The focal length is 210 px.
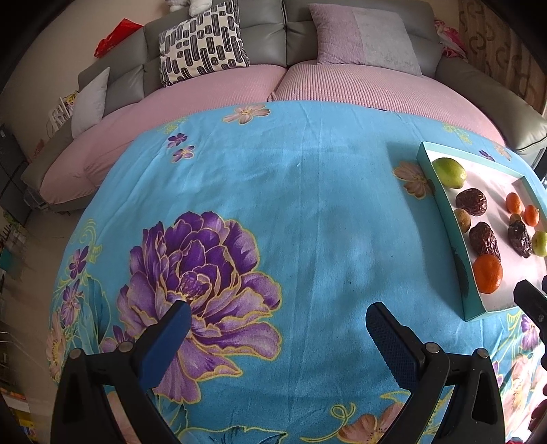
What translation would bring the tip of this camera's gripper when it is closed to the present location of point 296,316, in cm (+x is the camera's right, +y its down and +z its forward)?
(1.5, 2.4, 2.6)

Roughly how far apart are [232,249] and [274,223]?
0.05m

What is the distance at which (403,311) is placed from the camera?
14.4cm

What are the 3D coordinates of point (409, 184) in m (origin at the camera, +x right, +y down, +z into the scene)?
(0.162, -0.069, 0.213)

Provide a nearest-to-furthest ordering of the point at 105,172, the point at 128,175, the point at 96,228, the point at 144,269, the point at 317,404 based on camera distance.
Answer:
the point at 317,404, the point at 144,269, the point at 96,228, the point at 128,175, the point at 105,172

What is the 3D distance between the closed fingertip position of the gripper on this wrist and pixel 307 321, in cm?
4.3

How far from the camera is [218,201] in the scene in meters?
0.23

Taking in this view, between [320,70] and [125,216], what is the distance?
0.65 m

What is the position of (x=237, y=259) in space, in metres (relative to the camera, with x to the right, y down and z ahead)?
(-0.036, 0.017, 0.187)

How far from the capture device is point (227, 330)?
155 mm

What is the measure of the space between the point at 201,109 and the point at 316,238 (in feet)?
1.51

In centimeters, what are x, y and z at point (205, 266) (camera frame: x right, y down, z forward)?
(-6.7, 2.4, 18.7)

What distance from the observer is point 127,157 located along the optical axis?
0.32 m

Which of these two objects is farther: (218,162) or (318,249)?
(218,162)

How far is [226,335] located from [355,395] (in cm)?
11.1

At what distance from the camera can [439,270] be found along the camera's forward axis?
0.15 meters

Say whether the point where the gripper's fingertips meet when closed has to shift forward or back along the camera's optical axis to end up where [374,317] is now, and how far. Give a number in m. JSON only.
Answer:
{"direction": "back", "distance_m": 0.032}

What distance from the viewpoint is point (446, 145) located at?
0.25 meters

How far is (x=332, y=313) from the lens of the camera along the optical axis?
0.15 m

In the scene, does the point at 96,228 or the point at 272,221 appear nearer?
the point at 272,221

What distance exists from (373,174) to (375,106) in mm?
256

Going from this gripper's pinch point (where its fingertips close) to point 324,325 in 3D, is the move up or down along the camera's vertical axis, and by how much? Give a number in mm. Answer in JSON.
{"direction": "down", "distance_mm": 30}

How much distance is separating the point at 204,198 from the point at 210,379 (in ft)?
0.62

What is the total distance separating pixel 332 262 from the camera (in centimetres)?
17.5

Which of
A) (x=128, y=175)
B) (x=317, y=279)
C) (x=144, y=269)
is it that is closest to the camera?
(x=317, y=279)

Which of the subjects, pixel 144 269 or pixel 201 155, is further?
pixel 201 155

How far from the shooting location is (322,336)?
0.14 meters
